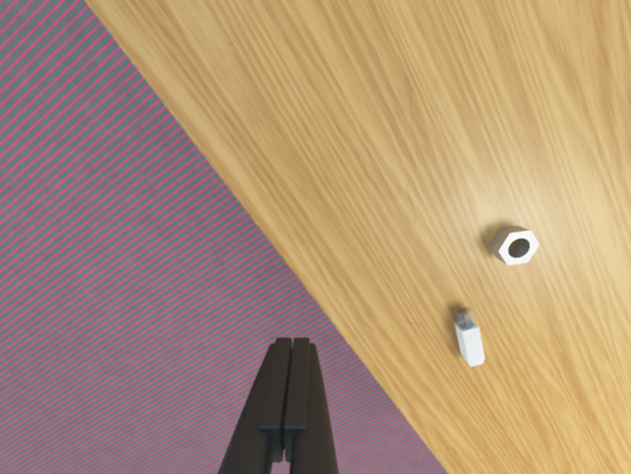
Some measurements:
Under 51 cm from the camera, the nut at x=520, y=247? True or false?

true

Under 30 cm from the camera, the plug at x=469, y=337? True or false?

true

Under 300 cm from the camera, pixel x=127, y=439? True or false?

true

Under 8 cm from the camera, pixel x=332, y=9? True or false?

false

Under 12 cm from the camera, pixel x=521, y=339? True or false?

false

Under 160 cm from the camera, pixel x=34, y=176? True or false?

true

